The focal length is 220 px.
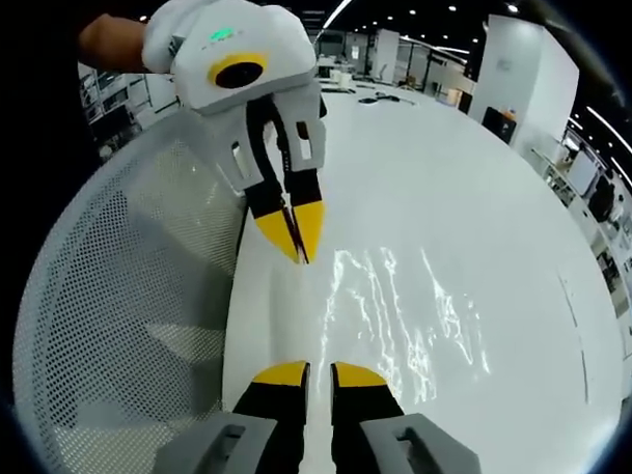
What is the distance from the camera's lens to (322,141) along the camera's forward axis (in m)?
0.136

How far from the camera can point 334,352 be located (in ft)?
0.557

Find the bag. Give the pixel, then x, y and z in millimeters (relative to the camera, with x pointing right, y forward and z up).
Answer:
[406,318], at (89, 192, -79)

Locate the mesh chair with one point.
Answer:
(119, 303)

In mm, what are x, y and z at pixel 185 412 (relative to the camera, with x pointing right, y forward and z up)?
(-108, 110, -139)

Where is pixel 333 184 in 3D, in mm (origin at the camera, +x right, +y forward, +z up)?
(27, 328, 81)

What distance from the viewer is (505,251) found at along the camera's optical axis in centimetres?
26.2

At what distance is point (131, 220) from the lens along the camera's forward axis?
5.61 inches

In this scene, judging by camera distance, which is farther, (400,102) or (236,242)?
(400,102)

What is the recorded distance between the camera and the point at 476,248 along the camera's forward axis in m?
0.261

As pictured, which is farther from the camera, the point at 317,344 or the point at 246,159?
the point at 317,344

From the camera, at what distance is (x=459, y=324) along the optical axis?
0.186 metres

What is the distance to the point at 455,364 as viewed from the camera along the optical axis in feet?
0.515

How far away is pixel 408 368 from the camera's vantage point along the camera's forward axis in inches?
6.24

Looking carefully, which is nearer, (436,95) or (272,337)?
(272,337)

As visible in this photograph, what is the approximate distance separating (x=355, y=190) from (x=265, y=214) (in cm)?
20.0

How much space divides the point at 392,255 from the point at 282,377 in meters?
0.197

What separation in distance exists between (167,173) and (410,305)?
29.8 centimetres

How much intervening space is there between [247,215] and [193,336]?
16.4 cm
